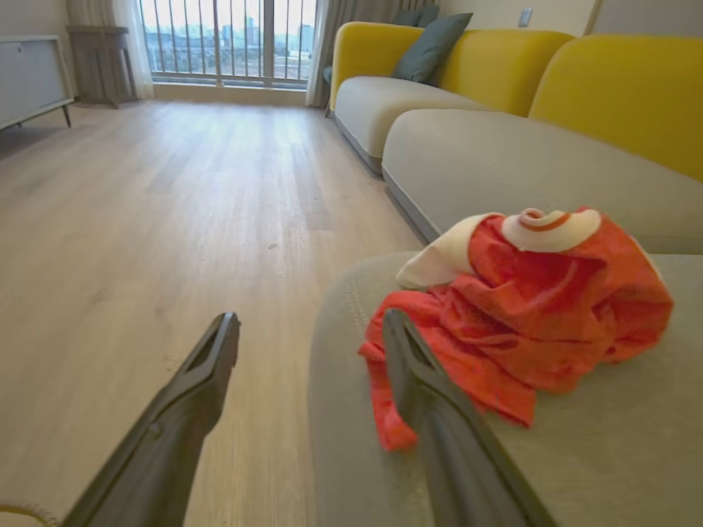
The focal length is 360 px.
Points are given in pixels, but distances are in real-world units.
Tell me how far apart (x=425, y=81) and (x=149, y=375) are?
7.703ft

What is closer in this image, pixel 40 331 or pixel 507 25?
pixel 40 331

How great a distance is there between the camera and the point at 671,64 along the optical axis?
1.14 meters

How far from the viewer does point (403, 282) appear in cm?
36.4

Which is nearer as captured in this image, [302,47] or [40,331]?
[40,331]

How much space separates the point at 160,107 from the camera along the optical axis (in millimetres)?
2975

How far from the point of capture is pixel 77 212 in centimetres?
120.4

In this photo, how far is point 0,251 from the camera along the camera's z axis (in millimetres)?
949

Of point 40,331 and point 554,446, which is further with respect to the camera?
point 40,331

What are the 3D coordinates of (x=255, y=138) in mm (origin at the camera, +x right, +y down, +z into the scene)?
(-623, -814, 2321)

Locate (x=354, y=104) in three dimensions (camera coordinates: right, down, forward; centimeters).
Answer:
(1.7, -92.9, 214.2)

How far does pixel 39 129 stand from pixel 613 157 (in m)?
2.95

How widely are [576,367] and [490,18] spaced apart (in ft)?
9.80

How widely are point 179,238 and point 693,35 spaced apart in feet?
6.41

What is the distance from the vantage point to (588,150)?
3.319 ft

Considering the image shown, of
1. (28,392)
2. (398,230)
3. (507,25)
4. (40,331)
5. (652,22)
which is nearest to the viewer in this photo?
(28,392)

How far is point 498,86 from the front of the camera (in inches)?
71.43

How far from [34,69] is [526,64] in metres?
2.45

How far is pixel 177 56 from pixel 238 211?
304.9 centimetres

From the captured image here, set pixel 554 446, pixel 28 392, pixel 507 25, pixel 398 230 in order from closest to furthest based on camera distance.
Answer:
pixel 554 446, pixel 28 392, pixel 398 230, pixel 507 25

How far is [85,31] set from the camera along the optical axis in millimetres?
2641

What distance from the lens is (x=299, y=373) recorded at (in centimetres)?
73.0

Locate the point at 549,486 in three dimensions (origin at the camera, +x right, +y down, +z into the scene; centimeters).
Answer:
(11.0, 12.4, 21.3)
